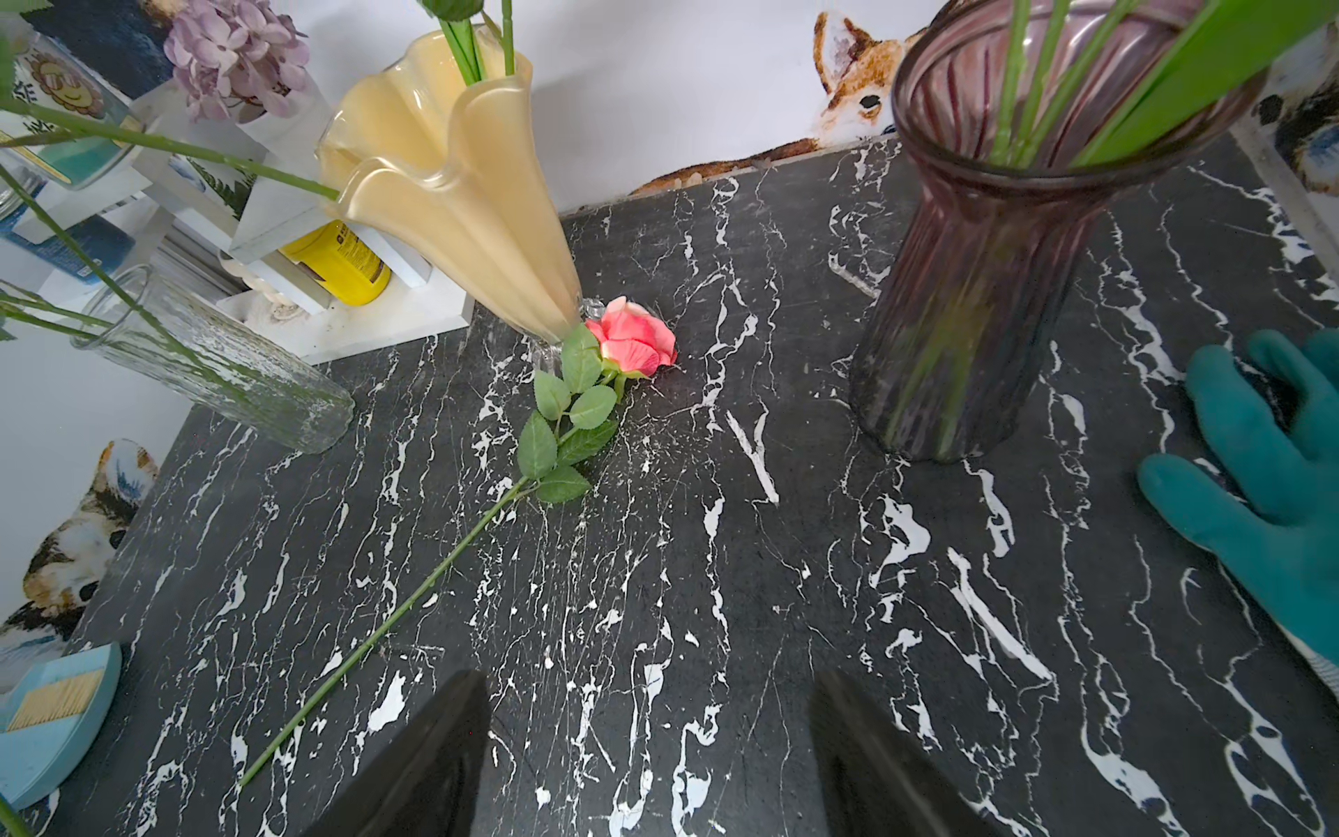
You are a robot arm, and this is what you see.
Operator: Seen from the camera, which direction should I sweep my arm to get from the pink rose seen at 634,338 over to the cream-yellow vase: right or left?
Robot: left
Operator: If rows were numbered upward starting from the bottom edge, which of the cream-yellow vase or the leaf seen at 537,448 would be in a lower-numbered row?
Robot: the leaf
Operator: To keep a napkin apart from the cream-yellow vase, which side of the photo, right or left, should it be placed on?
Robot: right
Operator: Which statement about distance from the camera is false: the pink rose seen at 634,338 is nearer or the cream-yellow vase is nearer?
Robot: the pink rose is nearer
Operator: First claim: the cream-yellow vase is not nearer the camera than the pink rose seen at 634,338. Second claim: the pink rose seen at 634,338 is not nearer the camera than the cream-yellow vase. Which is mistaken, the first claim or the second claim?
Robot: the first claim
